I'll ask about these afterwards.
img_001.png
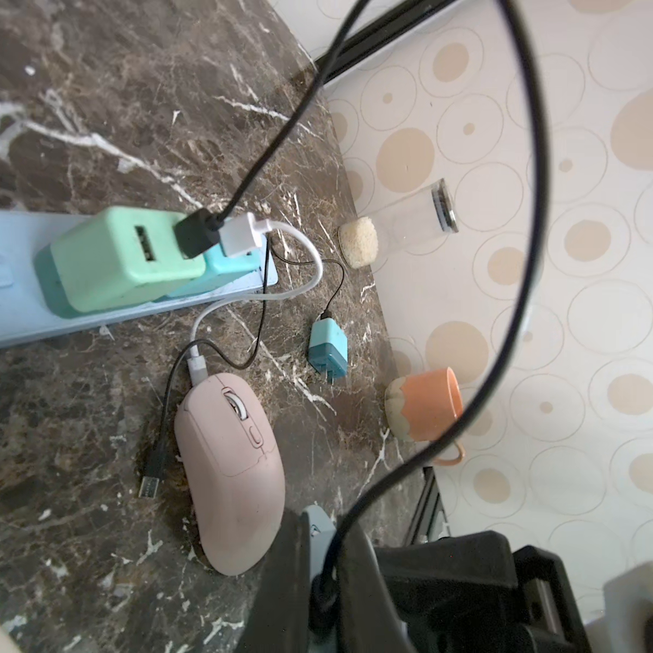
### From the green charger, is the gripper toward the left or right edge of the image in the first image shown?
right

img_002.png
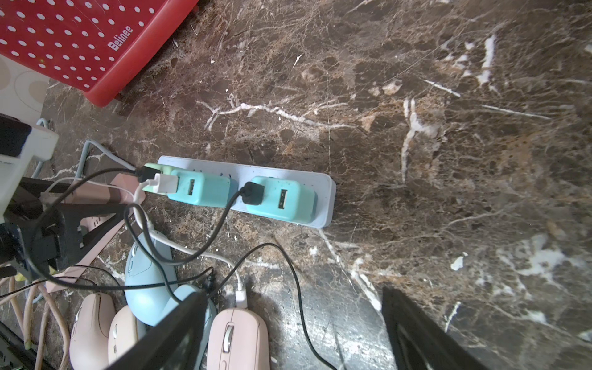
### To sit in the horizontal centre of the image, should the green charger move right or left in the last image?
right

